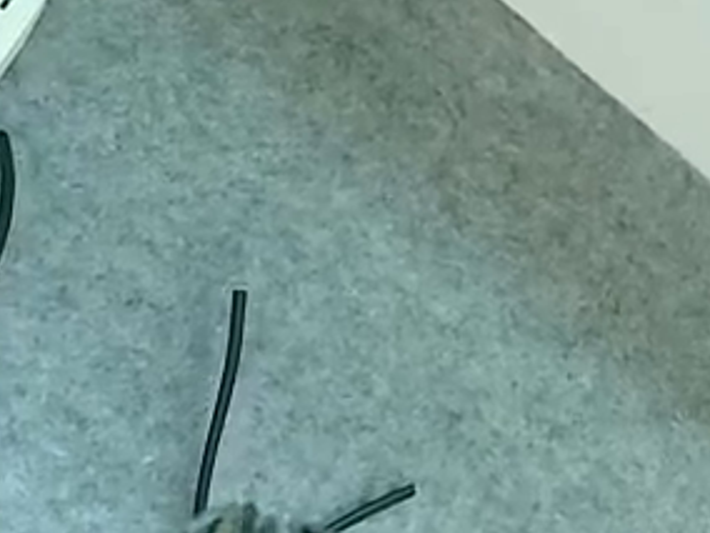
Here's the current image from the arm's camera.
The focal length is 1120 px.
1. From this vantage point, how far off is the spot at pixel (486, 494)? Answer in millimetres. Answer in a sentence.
Measured from the camera, the spot at pixel (486, 494) is 403 mm away.
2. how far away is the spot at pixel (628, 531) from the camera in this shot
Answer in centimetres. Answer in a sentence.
The range from the camera to the spot at pixel (628, 531) is 42.7 cm.
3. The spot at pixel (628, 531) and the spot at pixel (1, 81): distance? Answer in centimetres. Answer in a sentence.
The distance separating the spot at pixel (628, 531) and the spot at pixel (1, 81) is roughly 27.8 cm.
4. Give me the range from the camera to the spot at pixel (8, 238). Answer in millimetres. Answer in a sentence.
Seen from the camera, the spot at pixel (8, 238) lies at a depth of 356 mm.
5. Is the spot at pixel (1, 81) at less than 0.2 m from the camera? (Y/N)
N.
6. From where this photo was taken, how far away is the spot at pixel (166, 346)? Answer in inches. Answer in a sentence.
The range from the camera to the spot at pixel (166, 346) is 14.4 in.
